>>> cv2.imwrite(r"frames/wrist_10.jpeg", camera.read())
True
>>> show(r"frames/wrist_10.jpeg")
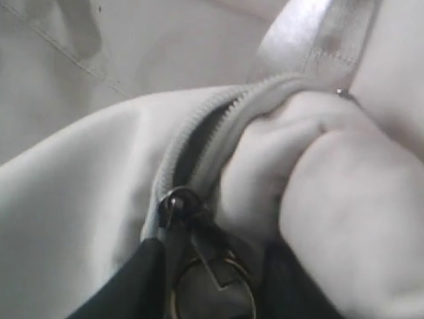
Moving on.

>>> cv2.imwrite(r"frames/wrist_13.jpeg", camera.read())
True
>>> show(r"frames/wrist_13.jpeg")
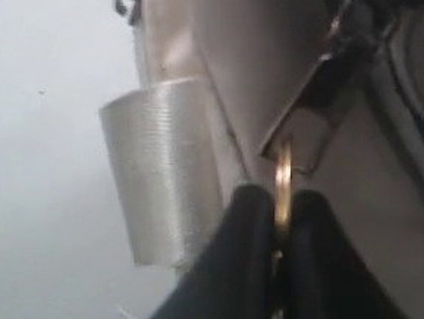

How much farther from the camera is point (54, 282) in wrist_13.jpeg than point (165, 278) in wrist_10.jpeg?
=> 8.2 inches
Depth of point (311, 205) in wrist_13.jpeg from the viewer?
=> 4.4 inches
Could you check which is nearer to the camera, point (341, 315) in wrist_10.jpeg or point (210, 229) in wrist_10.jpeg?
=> point (341, 315) in wrist_10.jpeg
